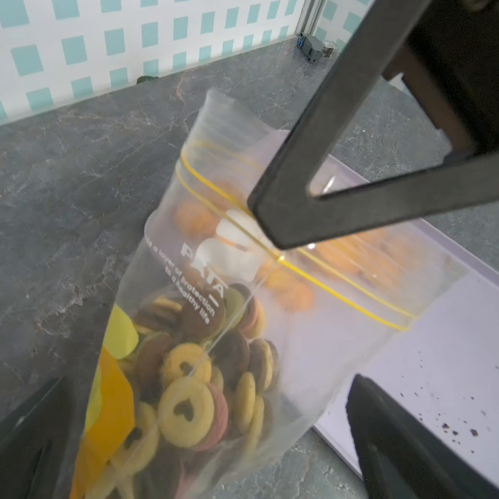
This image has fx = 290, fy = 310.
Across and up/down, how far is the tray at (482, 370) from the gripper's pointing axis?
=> right: 9.7 inches; down: 5.3 inches
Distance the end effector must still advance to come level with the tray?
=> ~4.6 inches
